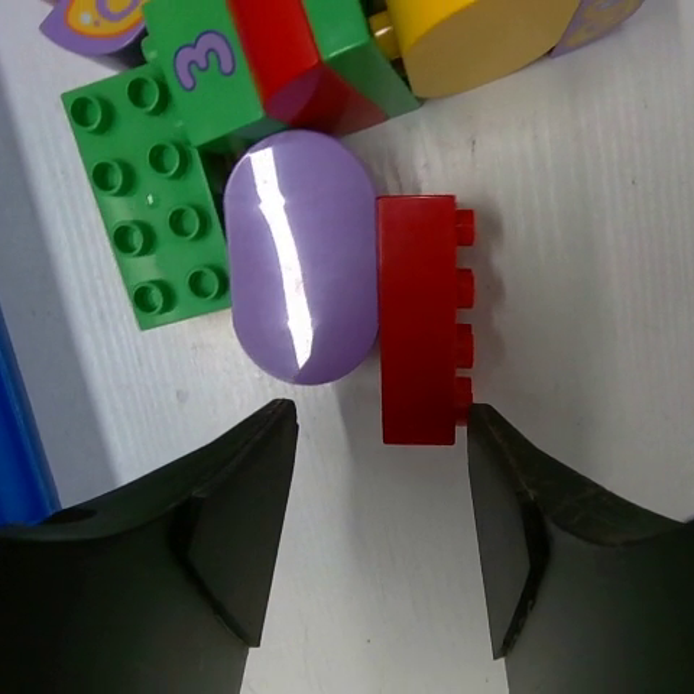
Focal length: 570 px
1. Suppose the green lego seen at x=148, y=180 and the red lego seen at x=421, y=227 swapped spots. In the image, which side of the red lego seen at x=421, y=227 would the green lego seen at x=148, y=180 then be on: left or right?
right
2. Suppose the green brick seen at x=347, y=46 leans over sideways onto the green lego seen at x=148, y=180. Which side of the green brick seen at x=347, y=46 should be propped, right or left, camera's view?
left
3. Turn the image a quarter turn anticlockwise: which of the red lego seen at x=421, y=227 or the green brick seen at x=347, y=46 is then nearer the left-hand edge?
the green brick
